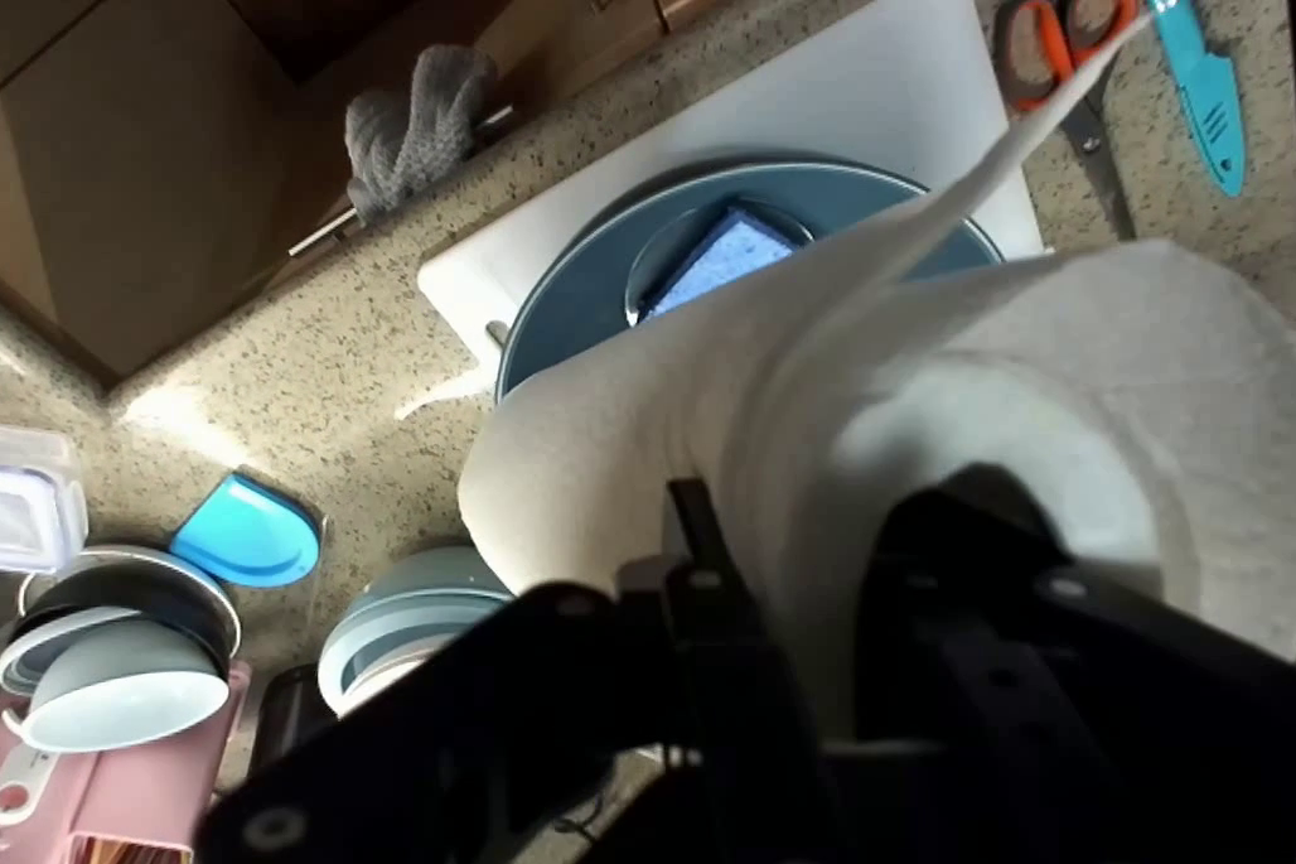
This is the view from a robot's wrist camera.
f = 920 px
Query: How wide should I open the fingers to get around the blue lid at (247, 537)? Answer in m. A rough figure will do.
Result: 0.10 meters, roughly.
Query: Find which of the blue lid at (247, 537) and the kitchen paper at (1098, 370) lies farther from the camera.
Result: The blue lid is further.
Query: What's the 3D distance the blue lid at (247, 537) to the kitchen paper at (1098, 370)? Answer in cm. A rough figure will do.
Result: It comes to 71 centimeters.
